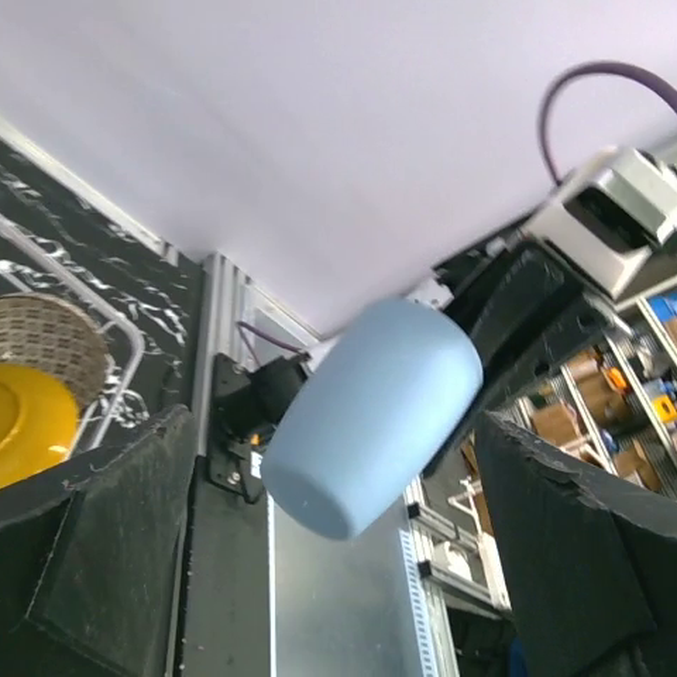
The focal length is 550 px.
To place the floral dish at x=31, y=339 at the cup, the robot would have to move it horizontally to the right in the image.
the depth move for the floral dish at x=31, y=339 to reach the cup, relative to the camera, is closer
